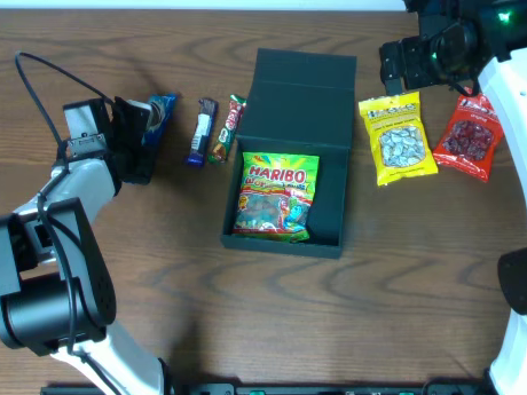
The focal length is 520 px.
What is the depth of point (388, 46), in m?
0.68
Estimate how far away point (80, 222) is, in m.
0.49
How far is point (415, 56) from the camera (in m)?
0.67
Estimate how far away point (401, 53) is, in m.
0.67
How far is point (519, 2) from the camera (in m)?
0.50
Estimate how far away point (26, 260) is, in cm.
51.3
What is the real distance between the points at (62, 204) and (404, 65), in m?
0.43
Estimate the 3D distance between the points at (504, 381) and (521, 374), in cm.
4.8
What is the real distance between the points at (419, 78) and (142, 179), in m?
0.48
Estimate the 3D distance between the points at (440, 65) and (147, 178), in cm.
50.7
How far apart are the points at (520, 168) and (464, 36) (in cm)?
13.9
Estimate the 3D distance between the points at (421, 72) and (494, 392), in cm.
42.9
